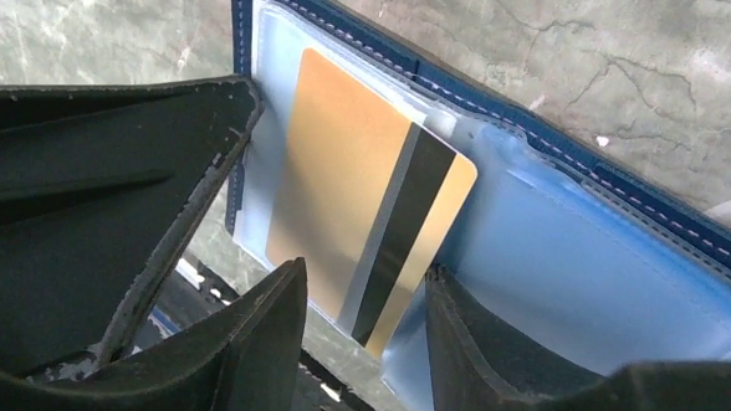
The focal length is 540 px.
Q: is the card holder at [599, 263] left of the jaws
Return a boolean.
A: false
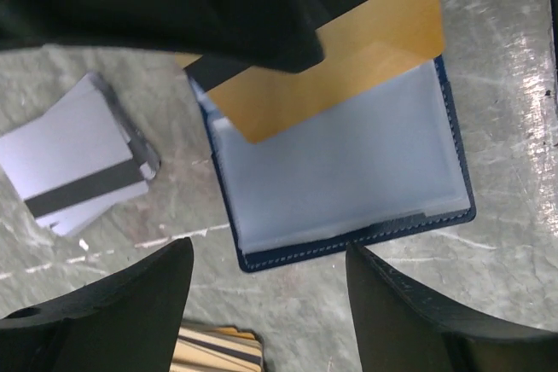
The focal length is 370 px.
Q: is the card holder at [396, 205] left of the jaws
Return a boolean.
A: false
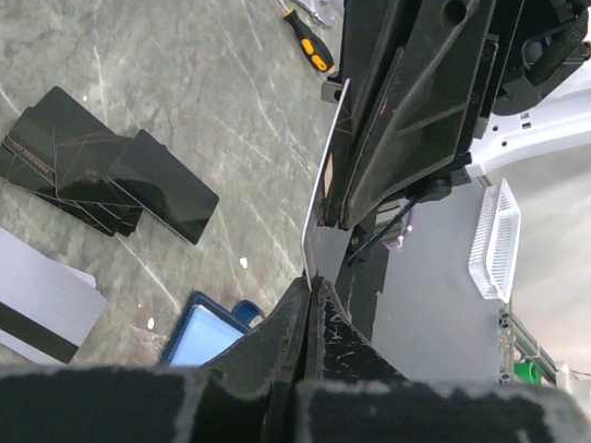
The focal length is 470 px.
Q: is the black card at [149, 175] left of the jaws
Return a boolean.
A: true
